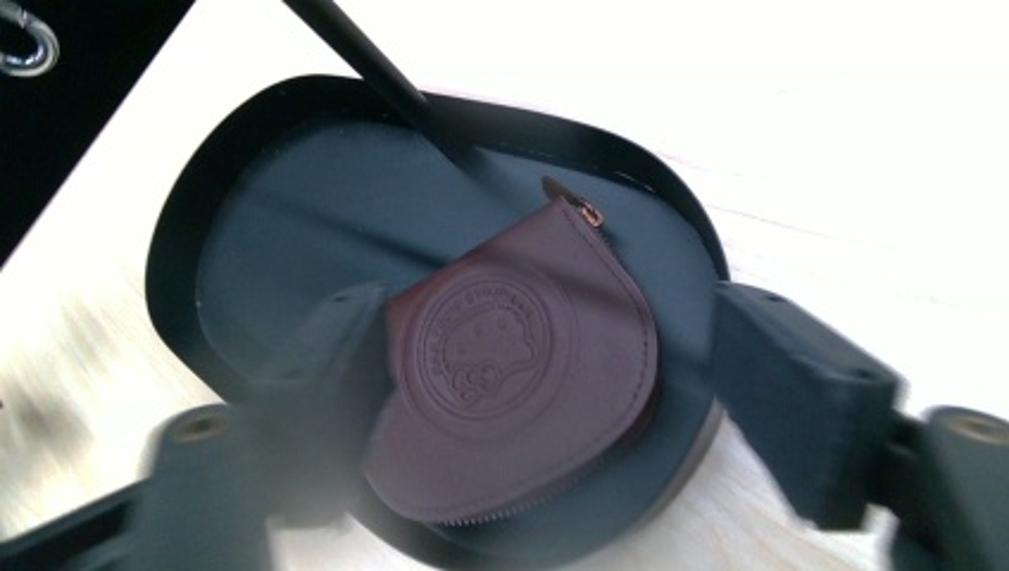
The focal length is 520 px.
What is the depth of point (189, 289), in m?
0.28
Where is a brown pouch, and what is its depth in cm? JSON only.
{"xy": [524, 341], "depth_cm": 16.2}
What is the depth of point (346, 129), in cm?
28.1
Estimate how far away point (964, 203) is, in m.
0.15
